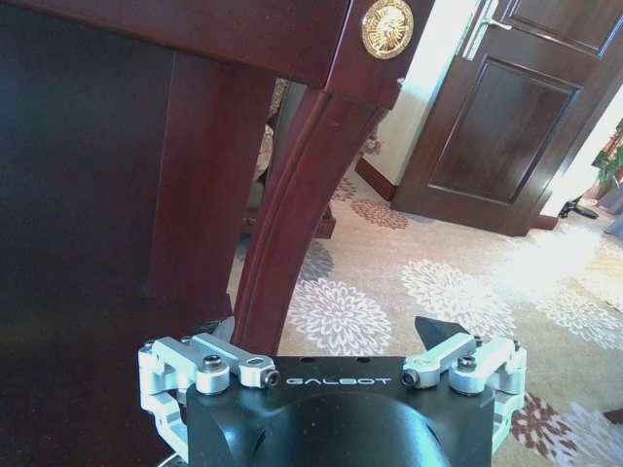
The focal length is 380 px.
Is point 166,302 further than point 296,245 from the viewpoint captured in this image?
Yes

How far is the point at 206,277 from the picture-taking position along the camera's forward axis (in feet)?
2.895

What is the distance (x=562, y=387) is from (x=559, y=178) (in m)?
1.329

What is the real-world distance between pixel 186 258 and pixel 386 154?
1558 mm

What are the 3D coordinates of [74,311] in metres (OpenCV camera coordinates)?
(-0.472, 0.155, 0.766)

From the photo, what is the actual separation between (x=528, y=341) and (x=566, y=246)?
4.386 ft

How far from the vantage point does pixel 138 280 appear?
833mm

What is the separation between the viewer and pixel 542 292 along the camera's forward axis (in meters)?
1.640

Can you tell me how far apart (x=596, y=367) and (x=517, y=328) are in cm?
26.4

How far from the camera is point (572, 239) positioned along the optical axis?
8.003 feet

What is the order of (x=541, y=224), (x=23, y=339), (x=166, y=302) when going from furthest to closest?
(x=541, y=224) > (x=166, y=302) > (x=23, y=339)

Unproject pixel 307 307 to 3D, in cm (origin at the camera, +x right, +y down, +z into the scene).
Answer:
(0.0, 21.0, 111.1)

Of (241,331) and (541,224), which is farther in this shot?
(541,224)

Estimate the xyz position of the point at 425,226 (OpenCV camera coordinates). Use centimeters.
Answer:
(60.0, -4.9, 192.6)

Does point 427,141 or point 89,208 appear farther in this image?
point 427,141

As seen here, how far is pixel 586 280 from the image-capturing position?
1.907 meters

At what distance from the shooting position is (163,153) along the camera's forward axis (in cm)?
71.1

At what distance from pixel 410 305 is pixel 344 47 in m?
1.097

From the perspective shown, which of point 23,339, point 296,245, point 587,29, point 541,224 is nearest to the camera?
point 296,245

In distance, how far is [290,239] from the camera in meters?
0.460

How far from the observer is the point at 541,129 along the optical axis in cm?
186.2

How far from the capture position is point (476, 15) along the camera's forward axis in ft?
5.216

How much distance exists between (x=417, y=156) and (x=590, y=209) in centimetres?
239.7
